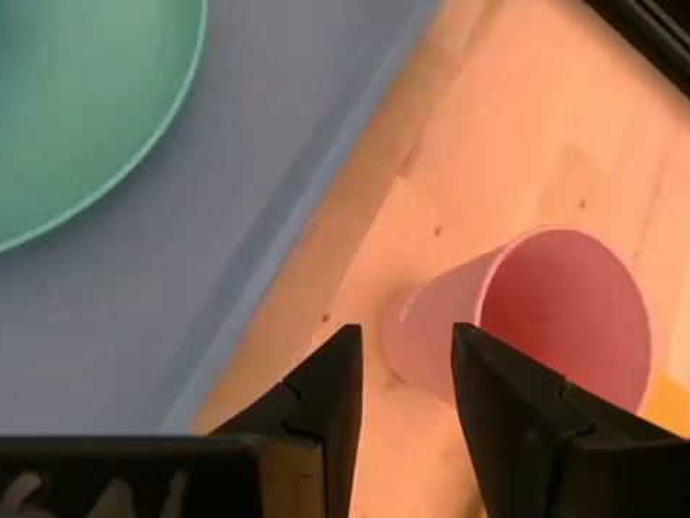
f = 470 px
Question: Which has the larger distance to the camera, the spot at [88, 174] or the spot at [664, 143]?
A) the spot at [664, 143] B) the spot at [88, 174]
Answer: A

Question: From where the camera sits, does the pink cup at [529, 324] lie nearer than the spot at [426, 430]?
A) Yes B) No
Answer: A

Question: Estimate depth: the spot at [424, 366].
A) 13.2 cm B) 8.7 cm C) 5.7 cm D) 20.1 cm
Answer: D

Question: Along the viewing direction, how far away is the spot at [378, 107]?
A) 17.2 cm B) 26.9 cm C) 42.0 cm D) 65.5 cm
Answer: B

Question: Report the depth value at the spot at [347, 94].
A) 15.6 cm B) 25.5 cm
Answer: B

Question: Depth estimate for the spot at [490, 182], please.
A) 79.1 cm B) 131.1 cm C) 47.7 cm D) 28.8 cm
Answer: D

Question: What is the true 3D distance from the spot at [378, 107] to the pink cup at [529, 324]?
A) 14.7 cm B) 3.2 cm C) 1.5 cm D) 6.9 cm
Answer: A

